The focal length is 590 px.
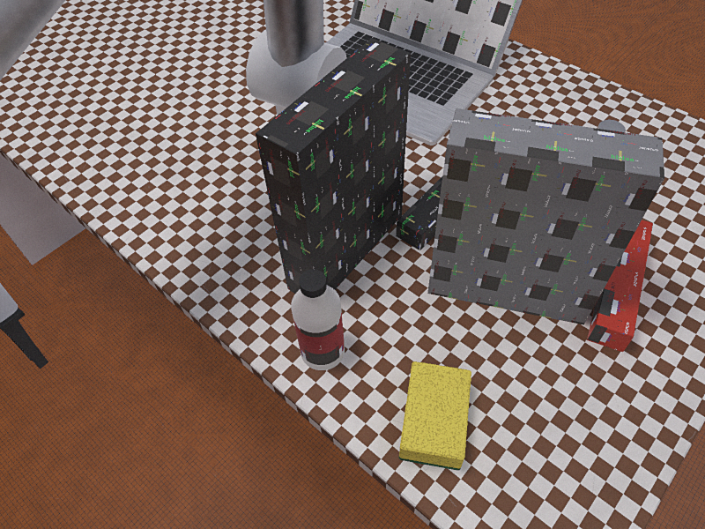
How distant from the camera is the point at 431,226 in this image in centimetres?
85.8

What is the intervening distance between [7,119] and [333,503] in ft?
3.87

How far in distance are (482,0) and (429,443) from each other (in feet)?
2.66

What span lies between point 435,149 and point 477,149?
41.0 cm

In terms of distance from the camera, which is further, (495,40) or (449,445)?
(495,40)

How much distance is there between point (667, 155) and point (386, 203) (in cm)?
50.3

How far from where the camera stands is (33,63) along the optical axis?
119.3 centimetres

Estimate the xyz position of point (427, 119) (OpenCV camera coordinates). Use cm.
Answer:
(13.2, -25.4, 103.4)

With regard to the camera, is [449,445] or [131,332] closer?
[449,445]

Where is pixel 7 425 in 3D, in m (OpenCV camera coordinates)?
(-1.009, 0.471, 1.726)

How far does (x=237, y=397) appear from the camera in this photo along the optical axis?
5.767 feet

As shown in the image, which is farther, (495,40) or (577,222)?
(495,40)

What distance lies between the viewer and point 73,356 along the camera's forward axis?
73.09 inches

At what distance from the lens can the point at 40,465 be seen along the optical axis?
1652 mm

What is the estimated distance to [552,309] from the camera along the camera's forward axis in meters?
0.78

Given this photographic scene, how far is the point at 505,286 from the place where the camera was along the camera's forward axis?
30.29 inches

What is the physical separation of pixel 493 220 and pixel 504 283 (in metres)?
0.12

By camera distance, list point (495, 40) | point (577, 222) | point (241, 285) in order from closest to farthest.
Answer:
point (577, 222) → point (241, 285) → point (495, 40)

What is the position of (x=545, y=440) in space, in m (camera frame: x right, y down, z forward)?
(0.228, 0.209, 0.700)

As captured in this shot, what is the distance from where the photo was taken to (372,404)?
0.73 m

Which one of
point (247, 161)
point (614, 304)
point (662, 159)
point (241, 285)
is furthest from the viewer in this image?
point (247, 161)

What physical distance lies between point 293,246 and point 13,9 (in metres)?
0.39

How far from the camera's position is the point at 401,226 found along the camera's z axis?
865 mm
